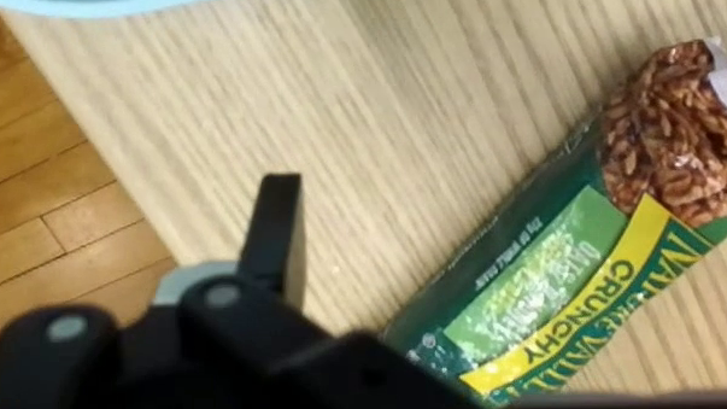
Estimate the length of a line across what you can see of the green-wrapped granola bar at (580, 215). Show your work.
Physical span ≈ 4.1 cm
Endpoints: (534, 171), (659, 292)
Span in the image = √((659 - 534)² + (292 - 171)²) = 174 px
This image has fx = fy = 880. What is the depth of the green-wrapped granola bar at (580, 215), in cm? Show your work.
Depth = focal length · physical span / span in the image = 880 · 4.1 / 174 = 20.7 cm
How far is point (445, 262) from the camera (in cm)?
23.6
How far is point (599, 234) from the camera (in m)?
0.206
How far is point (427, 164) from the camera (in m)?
0.227
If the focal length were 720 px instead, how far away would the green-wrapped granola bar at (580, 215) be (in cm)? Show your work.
Depth = focal length · physical span / span in the image = 720 · 4.1 / 174 = 17.0 cm
